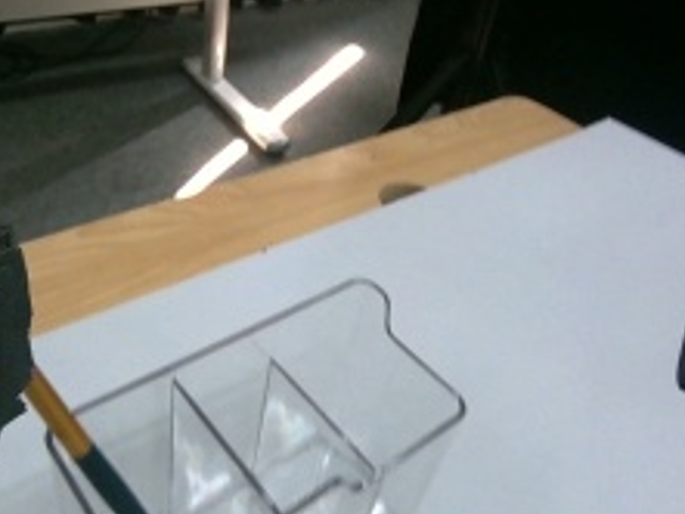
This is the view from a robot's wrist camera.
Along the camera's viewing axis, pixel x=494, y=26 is 1.502 m out.
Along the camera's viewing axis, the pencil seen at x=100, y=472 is 0.181 m out.
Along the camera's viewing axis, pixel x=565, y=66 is 1.403 m out.
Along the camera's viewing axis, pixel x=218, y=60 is 1.793 m out.
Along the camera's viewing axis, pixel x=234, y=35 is 2.163 m out.
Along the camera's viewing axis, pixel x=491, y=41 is 1.523 m out.
